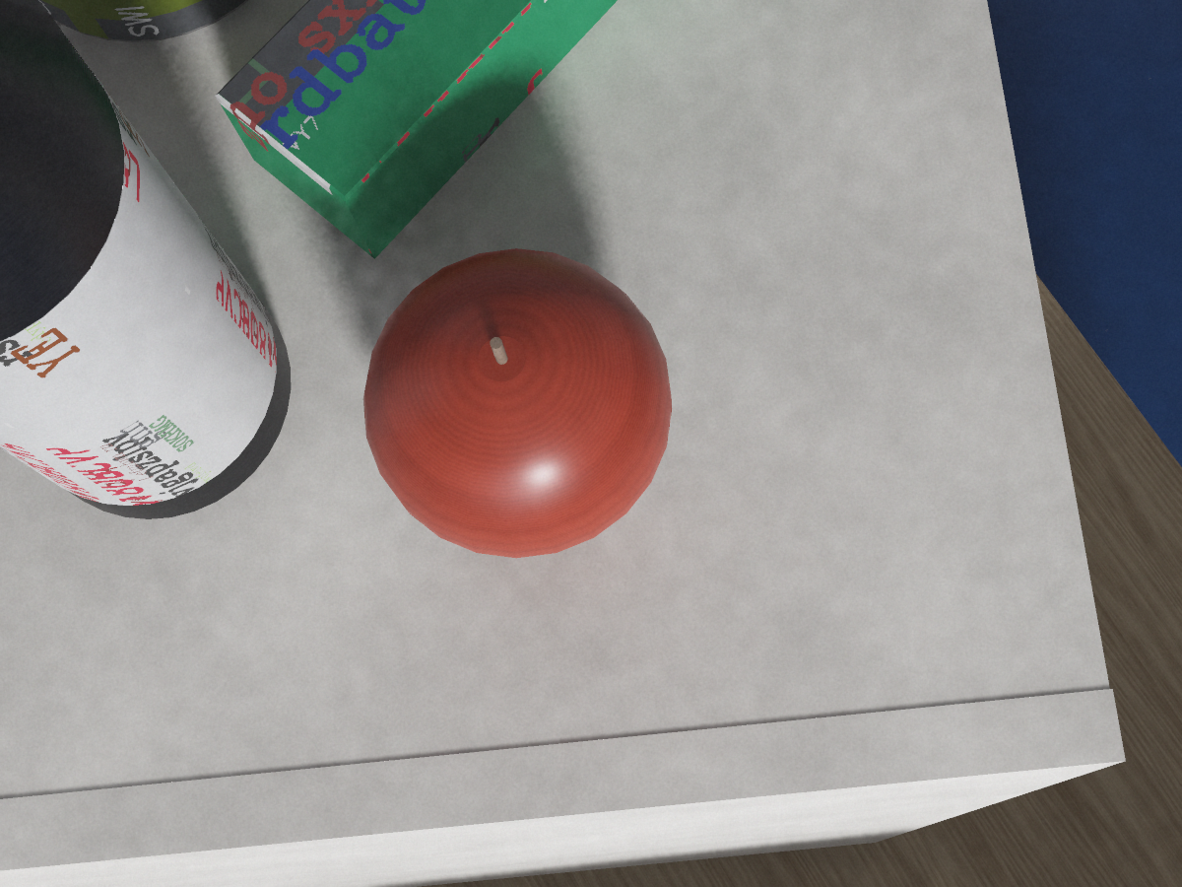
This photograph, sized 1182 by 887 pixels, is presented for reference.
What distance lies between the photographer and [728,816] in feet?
1.49

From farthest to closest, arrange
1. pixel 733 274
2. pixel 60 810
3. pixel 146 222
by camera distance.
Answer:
pixel 733 274 → pixel 60 810 → pixel 146 222

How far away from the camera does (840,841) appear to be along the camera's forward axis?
0.81m

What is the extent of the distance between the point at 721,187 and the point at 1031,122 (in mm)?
1539

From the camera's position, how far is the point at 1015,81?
1.87 m

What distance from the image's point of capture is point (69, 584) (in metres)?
0.40

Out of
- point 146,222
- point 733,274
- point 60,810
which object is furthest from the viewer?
point 733,274

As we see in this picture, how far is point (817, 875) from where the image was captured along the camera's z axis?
2.966 ft

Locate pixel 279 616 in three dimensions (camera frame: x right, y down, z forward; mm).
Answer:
(-76, 42, 396)

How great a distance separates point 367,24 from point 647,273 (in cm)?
9.2

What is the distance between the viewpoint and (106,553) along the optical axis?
0.40 m

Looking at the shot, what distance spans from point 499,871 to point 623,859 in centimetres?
5.9

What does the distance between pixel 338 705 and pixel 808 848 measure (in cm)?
55.2

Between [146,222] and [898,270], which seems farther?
[898,270]

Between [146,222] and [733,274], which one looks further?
[733,274]

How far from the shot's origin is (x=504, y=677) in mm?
388

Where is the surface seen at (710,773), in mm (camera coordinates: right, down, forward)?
(28, 76, 379)

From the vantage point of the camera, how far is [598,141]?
424mm

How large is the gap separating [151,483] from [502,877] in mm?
571

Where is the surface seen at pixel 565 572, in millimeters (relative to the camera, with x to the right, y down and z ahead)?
(-6, 31, 394)

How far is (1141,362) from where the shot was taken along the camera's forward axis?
177.0 centimetres

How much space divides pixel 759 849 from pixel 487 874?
0.14 metres
